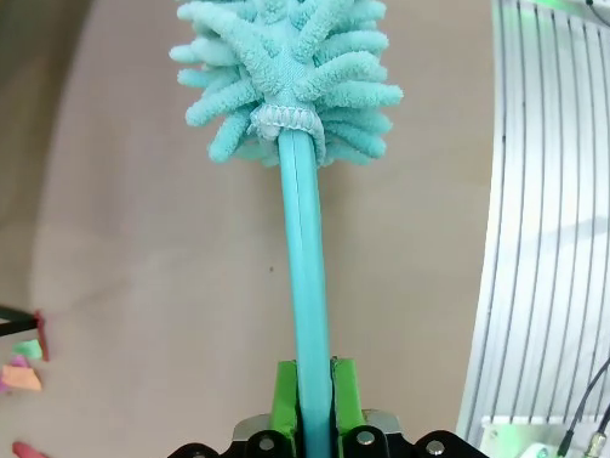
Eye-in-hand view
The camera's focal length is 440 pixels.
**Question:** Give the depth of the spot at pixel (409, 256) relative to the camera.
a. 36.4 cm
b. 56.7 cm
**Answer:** a

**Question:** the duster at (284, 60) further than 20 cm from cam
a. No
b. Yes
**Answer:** a

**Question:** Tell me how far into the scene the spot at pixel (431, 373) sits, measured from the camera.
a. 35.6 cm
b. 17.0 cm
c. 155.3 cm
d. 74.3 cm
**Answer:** a

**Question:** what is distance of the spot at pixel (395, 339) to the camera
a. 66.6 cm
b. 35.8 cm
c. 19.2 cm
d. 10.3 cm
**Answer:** b

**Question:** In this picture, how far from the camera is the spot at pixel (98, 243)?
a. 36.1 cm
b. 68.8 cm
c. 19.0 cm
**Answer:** a

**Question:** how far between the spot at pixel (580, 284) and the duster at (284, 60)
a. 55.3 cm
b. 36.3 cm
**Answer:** a

